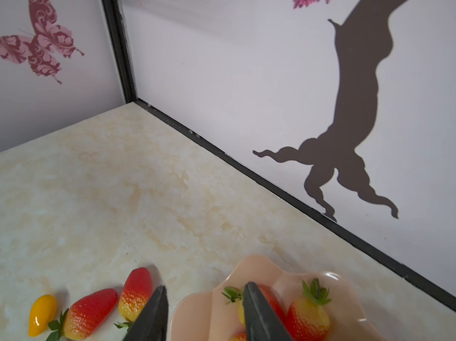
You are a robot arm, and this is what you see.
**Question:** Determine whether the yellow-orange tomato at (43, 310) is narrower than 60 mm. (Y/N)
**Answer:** Y

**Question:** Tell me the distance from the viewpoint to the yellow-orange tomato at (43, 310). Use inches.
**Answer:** about 9.7 in

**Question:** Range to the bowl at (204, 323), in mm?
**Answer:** about 223 mm

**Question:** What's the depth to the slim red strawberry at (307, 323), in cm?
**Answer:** about 21.4 cm

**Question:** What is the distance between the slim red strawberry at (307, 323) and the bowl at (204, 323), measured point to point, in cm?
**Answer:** about 10.7 cm

